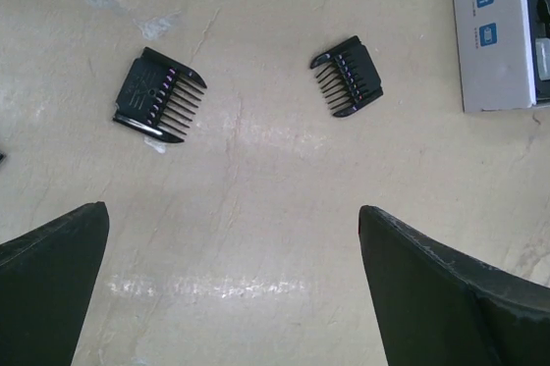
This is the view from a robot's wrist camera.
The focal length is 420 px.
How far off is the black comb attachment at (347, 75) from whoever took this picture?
about 30.4 centimeters
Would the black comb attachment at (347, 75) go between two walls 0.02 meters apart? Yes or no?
no
